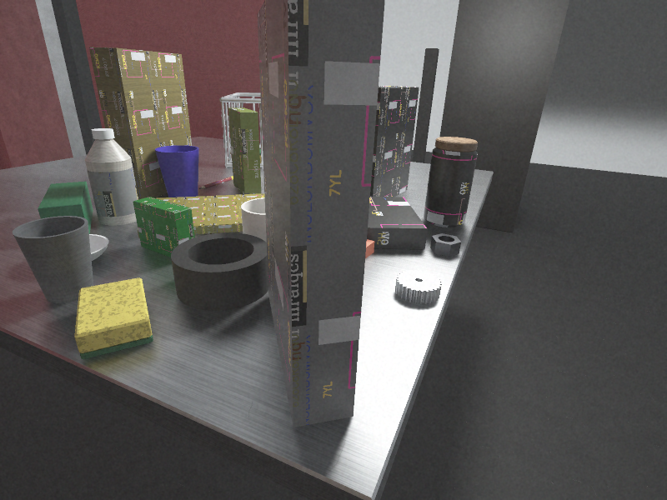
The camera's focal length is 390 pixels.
What's the depth of the nut near (446, 247) in this frame? Tell me briefly.
Answer: Around 57 cm.
What's the depth of the gear near (418, 287) in this frame? Tell me briefly.
Answer: Around 46 cm.
What's the depth of the cup near (57, 255) in this frame? Tell me briefly.
Answer: Around 40 cm.
What's the depth of the surface at (300, 474) in this frame? Tell me briefly.
Answer: Around 26 cm.
What's the depth of the surface at (218, 259) in this frame? Tell me briefly.
Answer: Around 50 cm.
What's the depth of the surface at (42, 232) in this frame? Tell me briefly.
Answer: Around 44 cm.
Could you estimate how far the surface at (102, 337) is from the camera? Tell me briefly.
Answer: 35 cm, roughly.
I want to know how far the surface at (180, 272) is from the camera. Tell me briefly.
Answer: Maybe 42 cm.
